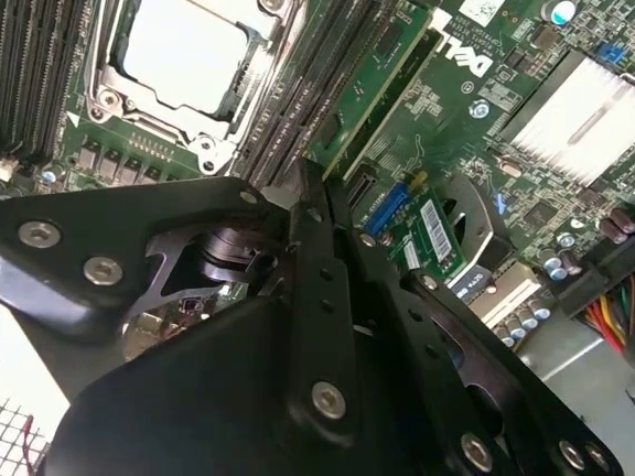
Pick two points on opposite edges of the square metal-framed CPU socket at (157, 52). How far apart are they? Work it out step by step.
True size ≈ 7.8 cm
Opposite edges: (92, 43), (280, 69)
Size in the image = √((280 − 92)² + (69 − 43)²) = 190 px
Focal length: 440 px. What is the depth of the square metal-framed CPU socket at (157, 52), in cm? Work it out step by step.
Distance = focal length × true size ÷ size in the image = 440 × 7.8 ÷ 190 = 18.1 cm
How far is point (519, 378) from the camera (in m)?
0.097
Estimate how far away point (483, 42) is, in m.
0.172
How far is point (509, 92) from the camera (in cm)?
18.1
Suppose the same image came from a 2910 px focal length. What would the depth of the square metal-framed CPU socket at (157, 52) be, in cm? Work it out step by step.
Distance = focal length × true size ÷ size in the image = 2910 × 7.8 ÷ 190 = 119.5 cm
